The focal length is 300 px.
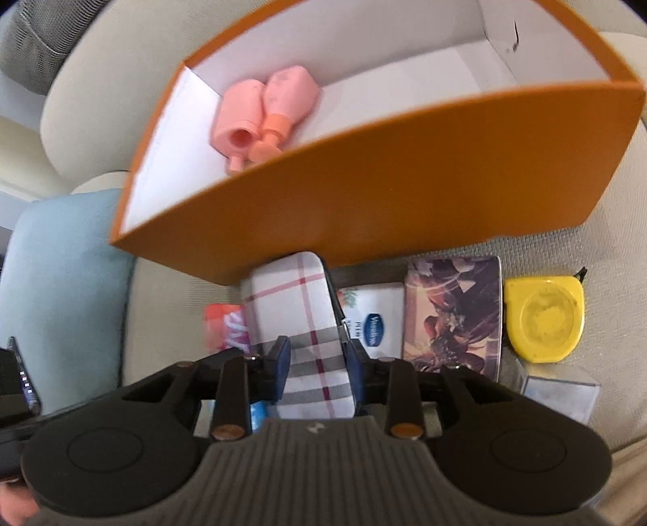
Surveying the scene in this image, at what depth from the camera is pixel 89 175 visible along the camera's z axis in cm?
45.7

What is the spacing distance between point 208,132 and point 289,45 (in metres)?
0.117

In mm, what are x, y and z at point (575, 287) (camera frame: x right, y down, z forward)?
(138, 4, 119)

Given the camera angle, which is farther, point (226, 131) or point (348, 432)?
point (226, 131)

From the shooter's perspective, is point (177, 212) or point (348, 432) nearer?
point (348, 432)

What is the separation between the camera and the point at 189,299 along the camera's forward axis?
31.4cm

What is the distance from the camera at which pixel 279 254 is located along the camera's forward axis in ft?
0.609

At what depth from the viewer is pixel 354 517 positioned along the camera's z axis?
0.035m

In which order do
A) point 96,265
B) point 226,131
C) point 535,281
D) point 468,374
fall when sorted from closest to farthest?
point 468,374 → point 535,281 → point 226,131 → point 96,265

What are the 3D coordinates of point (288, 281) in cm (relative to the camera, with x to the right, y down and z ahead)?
(-1.8, 0.1, 17.2)

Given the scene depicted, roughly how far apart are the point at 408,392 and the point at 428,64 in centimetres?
28.1

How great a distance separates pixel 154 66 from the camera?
28.8 cm

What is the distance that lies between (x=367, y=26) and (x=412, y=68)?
2.31 inches

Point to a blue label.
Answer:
[374, 319]

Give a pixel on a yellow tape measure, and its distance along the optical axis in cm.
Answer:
(544, 319), 12.7 cm

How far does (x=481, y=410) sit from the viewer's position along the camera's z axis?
0.060 meters

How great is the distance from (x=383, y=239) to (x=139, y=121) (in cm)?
44.0

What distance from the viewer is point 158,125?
20.2 cm

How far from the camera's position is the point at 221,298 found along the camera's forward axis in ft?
0.939
